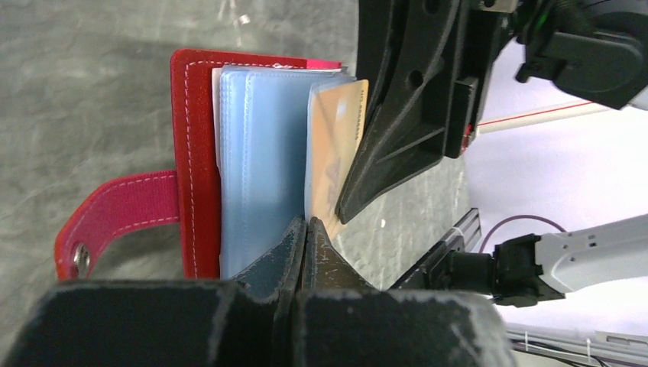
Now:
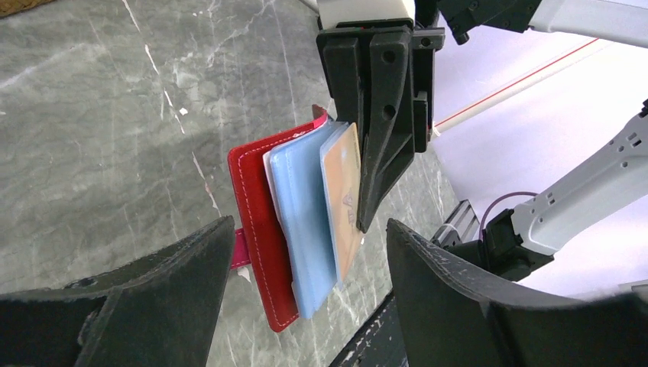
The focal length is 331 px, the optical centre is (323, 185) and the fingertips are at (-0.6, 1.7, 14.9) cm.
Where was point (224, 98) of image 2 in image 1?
[289, 20]
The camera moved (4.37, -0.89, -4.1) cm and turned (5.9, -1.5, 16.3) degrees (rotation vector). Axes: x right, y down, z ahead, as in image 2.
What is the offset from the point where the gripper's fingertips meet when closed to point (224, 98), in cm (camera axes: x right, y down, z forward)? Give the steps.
Match in image 1: (289, 20)
Lens distortion: small
Without the rotation = (289, 20) rotated by (-5.9, 1.5, -16.3) degrees = (261, 75)
Shift in x = 261 - 224 = 37 px
Pixels from centre = 261 - 323 = -62 px
Depth = (focal length * move right - pixels from centre * move ahead) / shift = (331 * 4.37 - (-62) * (-4.1)) / 37 = (1446.47 - 254.2) / 37 = 1192.27 / 37 = 32.2 cm
Right of the camera = (x - centre x) * depth / focal length = (224 - 323) * 32.2 / 331 = -9.6 cm
Down from the camera = (y - centre y) * depth / focal length = (98 - 185) * 32.2 / 331 = -8.5 cm
Offset = (right, down, depth) - fingertips = (-9.6, -8.5, 32.2) - (-0.6, 1.7, 14.9) = (-9.0, -10.2, 17.3) cm
Between the fingers? no
